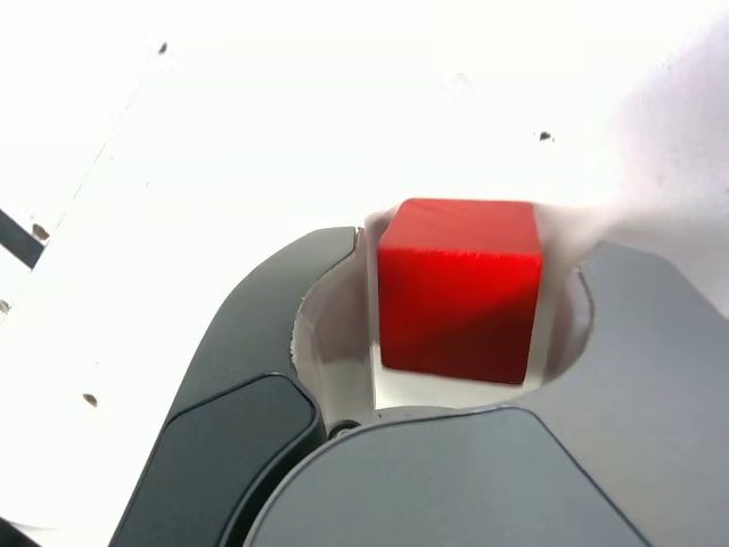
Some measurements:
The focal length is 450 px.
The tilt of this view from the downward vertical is 32°.
